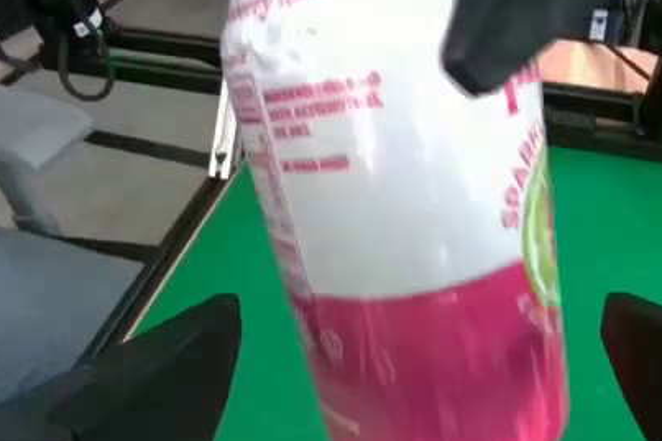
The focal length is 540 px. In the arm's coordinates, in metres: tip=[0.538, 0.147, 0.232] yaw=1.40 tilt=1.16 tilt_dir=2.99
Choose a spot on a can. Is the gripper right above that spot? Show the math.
Can: pixel (398, 165)
Spot straight below the gripper: (434, 320)
Gap right in the image ~ -0.006 m
Gap up in the image ~ 0.008 m
Image right, in the arm's axes = (cos(yaw), sin(yaw)) = (cos(1.40), sin(1.40)) = (0.170, 0.985)
Image up, in the arm's axes = (-sin(yaw), cos(yaw)) = (-0.985, 0.170)
Move = gap right * image right + gap up * image up = -0.006 * (0.170, 0.985) + 0.008 * (-0.985, 0.170) = (-0.009, -0.005) m
Goal = tip + move = (0.538, 0.147) + (-0.009, -0.005) = (0.529, 0.142) m
Length of the move = sqrt((-0.009)**2 + (-0.005)**2) = 0.010 m
Lined up (within 0.02 m)? 0.010 < 0.02, so yes
